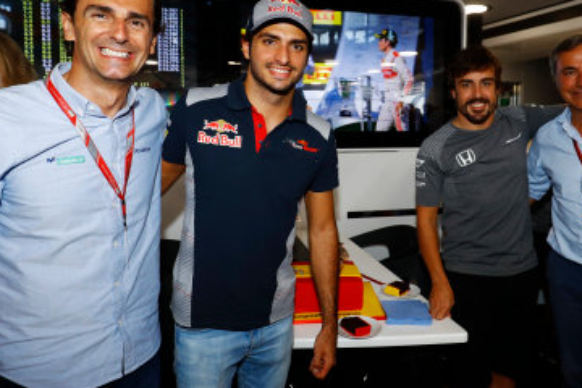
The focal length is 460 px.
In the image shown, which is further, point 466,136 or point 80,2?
point 466,136

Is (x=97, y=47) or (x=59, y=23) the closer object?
(x=97, y=47)

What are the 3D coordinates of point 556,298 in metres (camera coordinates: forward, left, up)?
(2.02, -1.21, -0.47)

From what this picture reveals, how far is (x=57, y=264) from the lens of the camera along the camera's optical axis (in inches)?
50.4

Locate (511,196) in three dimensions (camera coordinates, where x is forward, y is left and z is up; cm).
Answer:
(203, -102, -1)

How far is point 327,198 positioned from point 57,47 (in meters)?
2.02

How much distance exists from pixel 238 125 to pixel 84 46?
0.50 metres

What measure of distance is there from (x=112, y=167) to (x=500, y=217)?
64.0 inches

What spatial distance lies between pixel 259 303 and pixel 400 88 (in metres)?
2.08

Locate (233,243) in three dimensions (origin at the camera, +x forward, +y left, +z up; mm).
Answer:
(1542, 180, -156)

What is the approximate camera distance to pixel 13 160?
3.97 feet

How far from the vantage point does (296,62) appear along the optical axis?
5.11ft

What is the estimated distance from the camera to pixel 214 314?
60.6 inches

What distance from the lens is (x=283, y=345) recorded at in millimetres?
1651

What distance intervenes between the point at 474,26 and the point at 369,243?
92.6 inches

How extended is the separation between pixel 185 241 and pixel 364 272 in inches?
43.2

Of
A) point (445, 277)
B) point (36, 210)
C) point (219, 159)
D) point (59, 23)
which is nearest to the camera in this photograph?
point (36, 210)

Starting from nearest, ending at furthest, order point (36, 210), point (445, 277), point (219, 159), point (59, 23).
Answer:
point (36, 210) → point (219, 159) → point (445, 277) → point (59, 23)

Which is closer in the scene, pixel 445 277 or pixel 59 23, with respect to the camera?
pixel 445 277

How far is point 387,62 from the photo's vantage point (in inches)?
120

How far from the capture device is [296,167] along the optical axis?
1.58 meters

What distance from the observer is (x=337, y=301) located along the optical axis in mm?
1716

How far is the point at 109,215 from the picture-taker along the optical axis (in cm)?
132
